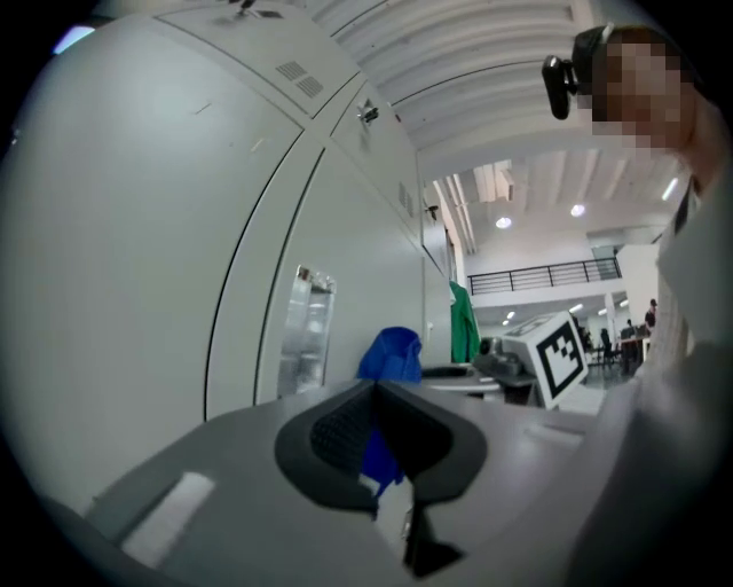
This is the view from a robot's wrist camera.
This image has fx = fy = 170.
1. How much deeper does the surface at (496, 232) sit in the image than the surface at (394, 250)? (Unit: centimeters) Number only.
466.0
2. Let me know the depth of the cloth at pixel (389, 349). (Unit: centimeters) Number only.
15.6
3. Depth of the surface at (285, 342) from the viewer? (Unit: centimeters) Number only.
11.7
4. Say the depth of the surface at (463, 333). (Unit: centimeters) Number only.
116.1
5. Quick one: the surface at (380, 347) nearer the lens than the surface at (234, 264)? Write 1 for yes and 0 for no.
0
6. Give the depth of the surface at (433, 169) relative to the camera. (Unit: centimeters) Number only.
129.5
